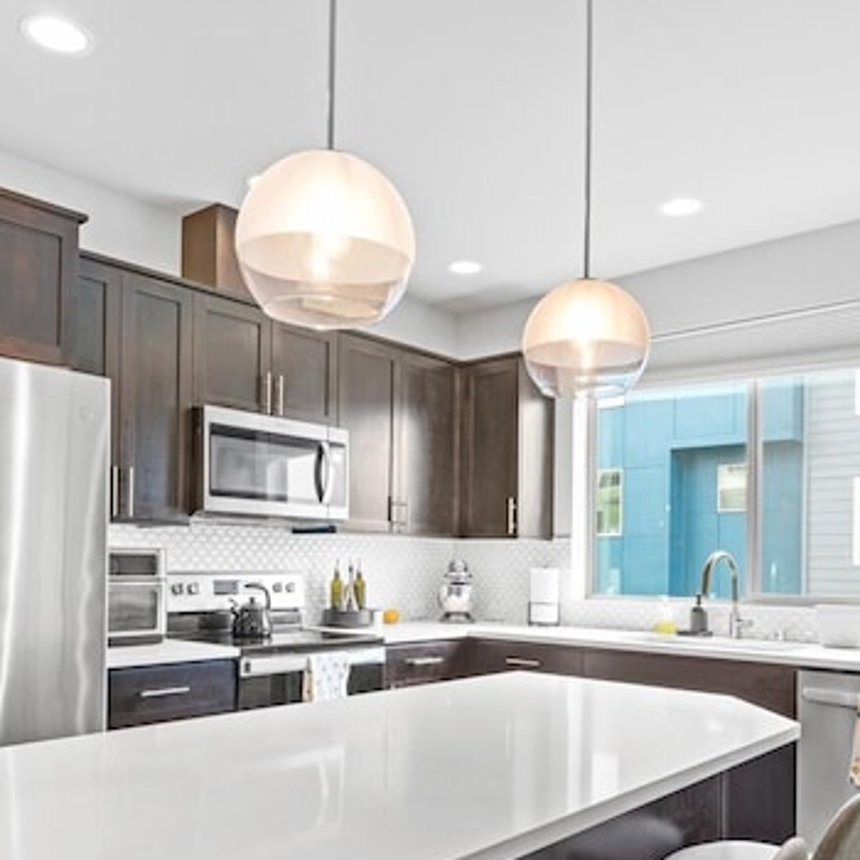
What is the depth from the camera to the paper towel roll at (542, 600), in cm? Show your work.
Edges: (544, 567), (544, 626)
Physical size across the view ~ 31.7 cm
Size in pixels = 626 - 567 = 59 px
Focal length ~ 910 px
Distance from the camera = focal length * physical size / size in pixels = 910 * 31.7 / 59 = 488.9 cm
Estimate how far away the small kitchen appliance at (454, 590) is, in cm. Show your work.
Edges: (457, 559), (455, 621)
Physical size across the view ~ 35.8 cm
Size in pixels = sqrt((457 - 455)**2 + (621 - 559)**2) = 62 px
Distance from the camera = focal length * physical size / size in pixels = 910 * 35.8 / 62 = 525.5 cm
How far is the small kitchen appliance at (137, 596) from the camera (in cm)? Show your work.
Edges: (134, 547), (136, 643)
Physical size across the view ~ 38.0 cm
Size in pixels = sqrt((136 - 134)**2 + (643 - 547)**2) = 96 px
Distance from the camera = focal length * physical size / size in pixels = 910 * 38.0 / 96 = 360.2 cm
